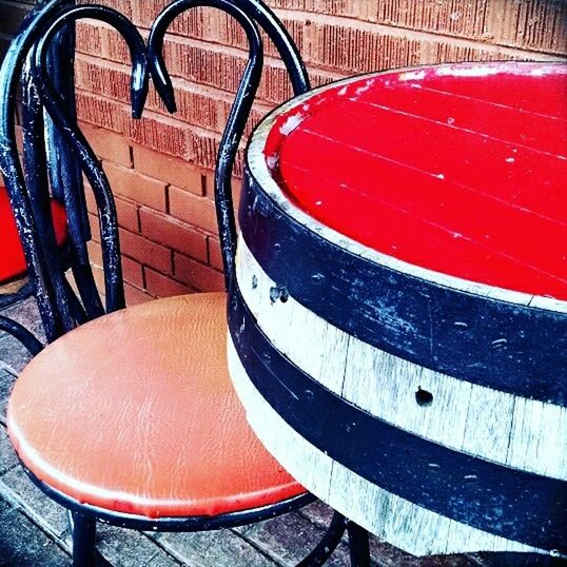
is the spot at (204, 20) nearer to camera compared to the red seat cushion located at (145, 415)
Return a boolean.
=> False
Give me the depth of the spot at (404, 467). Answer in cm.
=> 101.7 centimeters, roughly.
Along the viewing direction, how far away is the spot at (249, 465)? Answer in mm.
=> Depth: 1314 millimeters.
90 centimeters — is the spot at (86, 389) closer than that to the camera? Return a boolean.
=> False
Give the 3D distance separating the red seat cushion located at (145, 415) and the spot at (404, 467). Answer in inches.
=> ~18.0 inches
